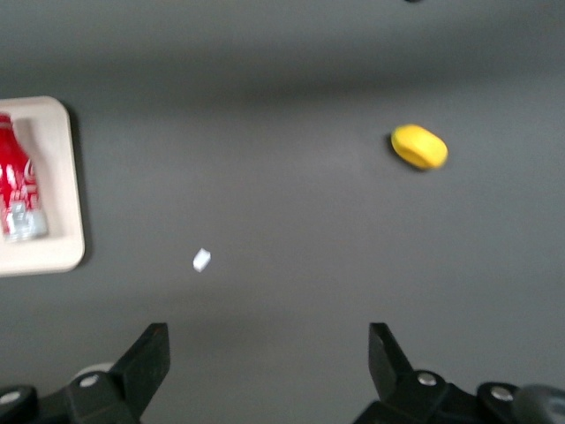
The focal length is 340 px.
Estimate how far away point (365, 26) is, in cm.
53.4
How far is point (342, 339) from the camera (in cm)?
55.7
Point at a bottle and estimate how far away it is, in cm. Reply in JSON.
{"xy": [22, 216], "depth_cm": 52.3}
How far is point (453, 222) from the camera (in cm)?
54.8
